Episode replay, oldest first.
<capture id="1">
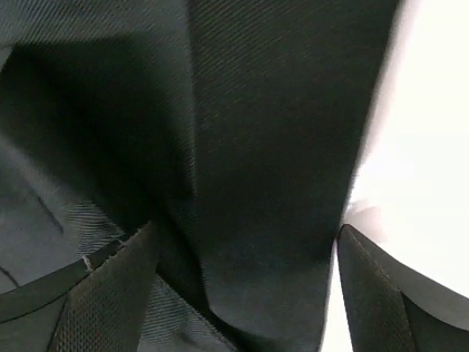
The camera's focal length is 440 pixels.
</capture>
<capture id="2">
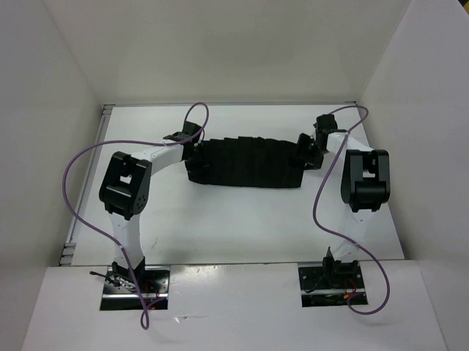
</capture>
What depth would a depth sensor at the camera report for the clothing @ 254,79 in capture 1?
About 4.7 inches.
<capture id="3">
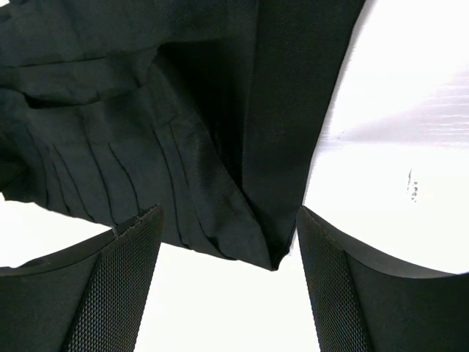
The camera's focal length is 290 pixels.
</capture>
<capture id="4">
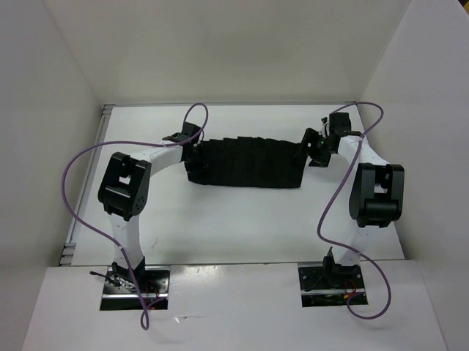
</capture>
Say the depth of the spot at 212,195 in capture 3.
Close to 7.9 inches.
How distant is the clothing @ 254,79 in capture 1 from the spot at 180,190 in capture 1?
They're about 2.2 inches apart.
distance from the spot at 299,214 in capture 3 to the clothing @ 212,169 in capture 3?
Best guess: 2.9 inches.
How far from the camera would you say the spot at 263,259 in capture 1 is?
Close to 6.0 inches.
